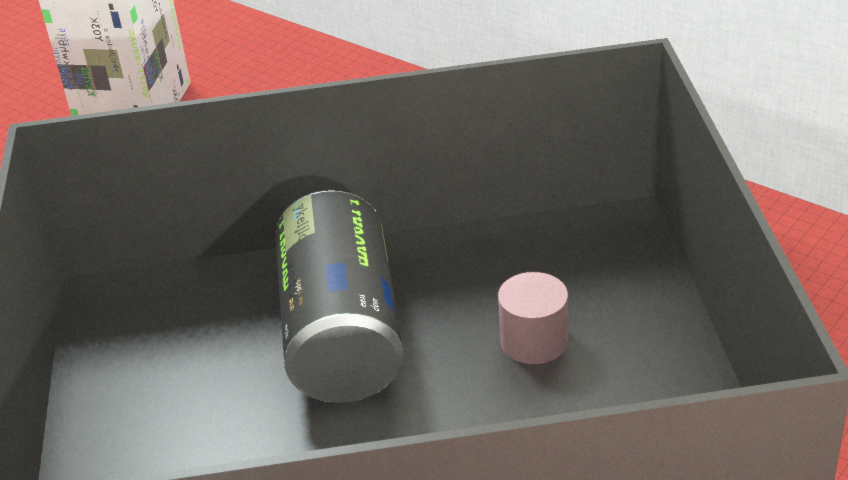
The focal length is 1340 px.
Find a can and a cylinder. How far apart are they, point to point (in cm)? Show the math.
Can: pixel (336, 298), depth ≈ 73.1 cm
Cylinder: pixel (533, 317), depth ≈ 75.2 cm
Gap in the image plane ≈ 11.0 cm
Depth gap = 75.2 - 73.1 = 2.1 cm
Straight-line distance = √(gap in the image plane² + depth gap²) = √(11.0² + 2.1²) = 11.2 cm
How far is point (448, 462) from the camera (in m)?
0.586
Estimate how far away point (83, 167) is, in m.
0.817
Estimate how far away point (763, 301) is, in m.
0.684
